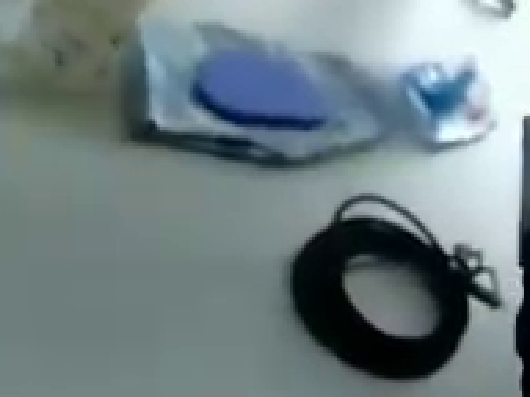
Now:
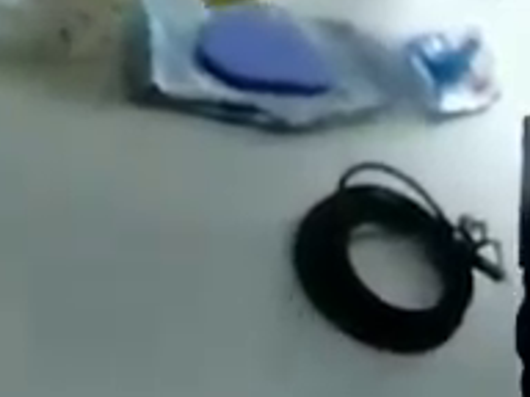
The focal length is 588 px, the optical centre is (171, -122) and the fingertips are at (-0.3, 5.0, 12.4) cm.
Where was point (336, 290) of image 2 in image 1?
[333, 319]
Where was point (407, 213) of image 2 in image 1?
[402, 243]
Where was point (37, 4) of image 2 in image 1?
[37, 43]
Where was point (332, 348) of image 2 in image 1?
[328, 374]
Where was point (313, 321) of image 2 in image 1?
[309, 348]
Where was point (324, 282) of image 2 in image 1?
[321, 312]
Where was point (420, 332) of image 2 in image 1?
[416, 359]
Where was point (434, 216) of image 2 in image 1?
[430, 245]
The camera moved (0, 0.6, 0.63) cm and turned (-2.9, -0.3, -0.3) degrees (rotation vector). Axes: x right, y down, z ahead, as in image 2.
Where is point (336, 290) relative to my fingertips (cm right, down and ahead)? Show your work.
Same point in image 1: (333, 319)
Lens distortion: too large to triangulate
Estimated depth ≈ 20.6 cm
Right of the camera ≈ 7.3 cm
Down from the camera ≈ 18.3 cm
Offset = (right, down, depth) − fingertips = (7.3, 18.3, 20.6) − (-0.3, 5.0, 12.4) = (7.6, 13.3, 8.2) cm
Between the fingers? no
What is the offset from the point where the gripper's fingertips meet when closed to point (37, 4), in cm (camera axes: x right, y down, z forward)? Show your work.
Same point in image 1: (37, 43)
Lens distortion: small
Without the rotation = (37, 43) rotated by (2.9, 0.3, 0.3) degrees = (41, 10)
Parallax in y = 10 − 4 = 6 px, too small to triangulate
Estimated depth ≈ 30.0 cm
Right of the camera ≈ -7.1 cm
Down from the camera ≈ 6.7 cm
Offset = (right, down, depth) − fingertips = (-7.1, 6.7, 30.0) − (-0.3, 5.0, 12.4) = (-6.8, 1.7, 17.6) cm
Between the fingers? no
